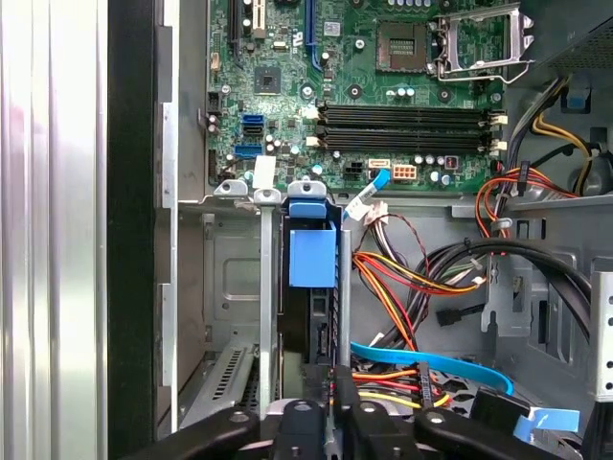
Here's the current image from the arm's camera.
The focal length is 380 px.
viewer distance to the spot at pixel x=14, y=389: 12.9 in.
camera depth of the spot at pixel x=287, y=39: 12.3 in.
the motherboard located at x=354, y=86 observed depth: 12.4 in.
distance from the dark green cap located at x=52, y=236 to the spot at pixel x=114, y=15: Not in this picture.
